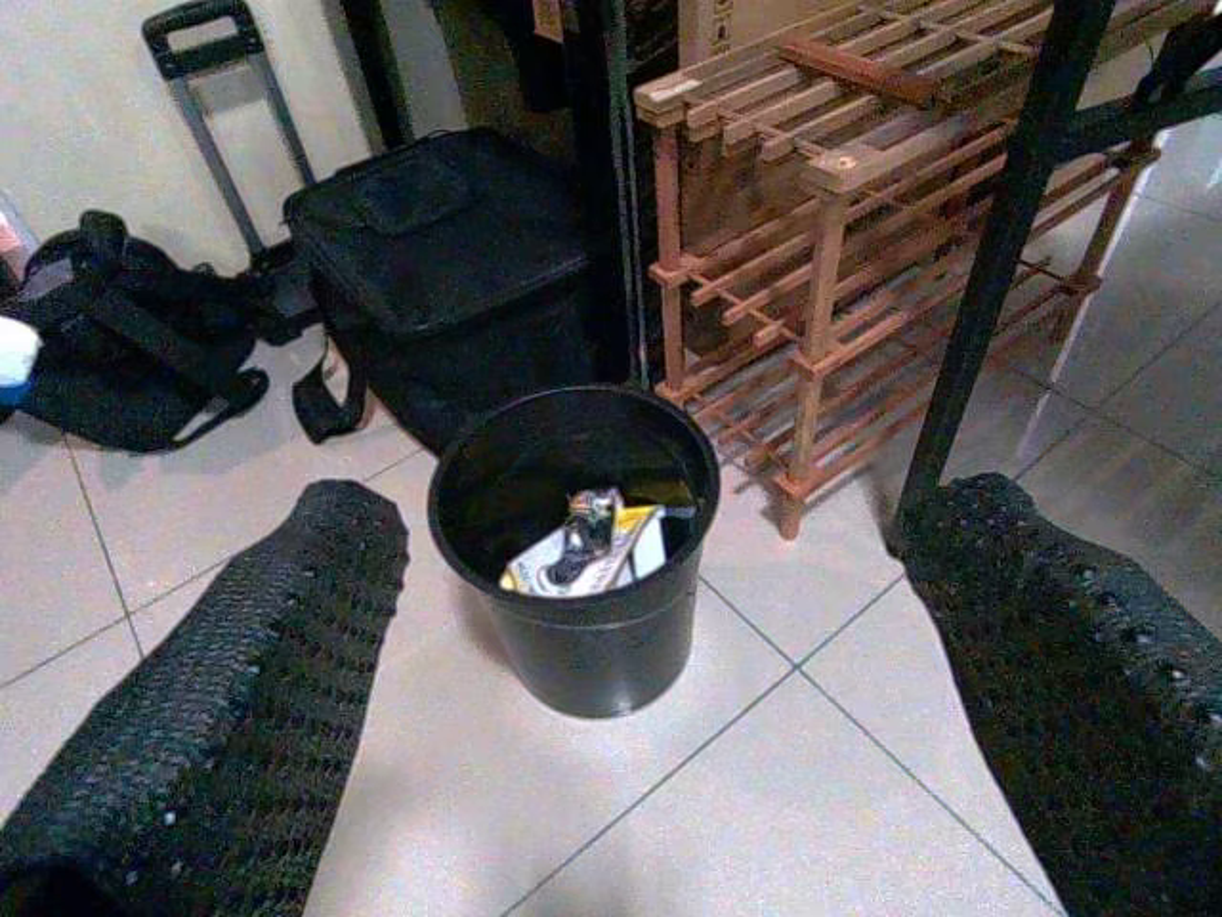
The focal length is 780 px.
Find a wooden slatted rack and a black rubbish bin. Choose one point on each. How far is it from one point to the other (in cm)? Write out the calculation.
Wooden slatted rack: at (825, 180), depth: about 58.1 cm
Black rubbish bin: at (596, 654), depth: about 68.0 cm
Difference in the image plane: about 41.8 cm
Depth difference = 68.0 - 58.1 = 9.9 cm
Distance = sqrt(difference in the image plane^2 + depth difference^2) = sqrt(41.8^2 + 9.9^2) = 43.0 cm
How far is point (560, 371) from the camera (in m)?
0.999
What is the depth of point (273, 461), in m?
1.079
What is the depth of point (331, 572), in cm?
7.9
